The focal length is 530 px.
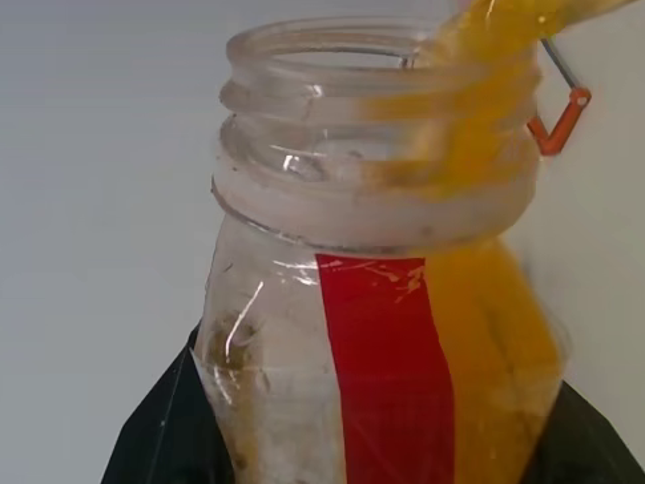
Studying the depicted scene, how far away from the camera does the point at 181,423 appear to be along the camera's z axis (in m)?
0.063

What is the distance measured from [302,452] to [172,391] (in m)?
0.019

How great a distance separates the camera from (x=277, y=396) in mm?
64

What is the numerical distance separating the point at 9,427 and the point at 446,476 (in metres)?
0.511

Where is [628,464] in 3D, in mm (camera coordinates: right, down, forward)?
(37, 27, 64)

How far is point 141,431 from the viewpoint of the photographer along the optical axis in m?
0.063

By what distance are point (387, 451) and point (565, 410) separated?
23mm

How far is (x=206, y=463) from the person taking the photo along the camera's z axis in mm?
60

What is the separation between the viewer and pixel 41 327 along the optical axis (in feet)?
1.654

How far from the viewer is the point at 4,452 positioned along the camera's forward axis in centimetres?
44.1

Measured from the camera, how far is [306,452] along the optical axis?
64 millimetres

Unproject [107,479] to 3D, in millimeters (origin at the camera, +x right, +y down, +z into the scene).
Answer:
(-25, 28, 59)

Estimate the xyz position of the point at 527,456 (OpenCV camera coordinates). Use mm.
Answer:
(25, 26, 63)

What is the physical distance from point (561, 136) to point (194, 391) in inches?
17.10

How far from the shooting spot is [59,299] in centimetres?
52.1

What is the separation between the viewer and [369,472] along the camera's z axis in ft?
0.207
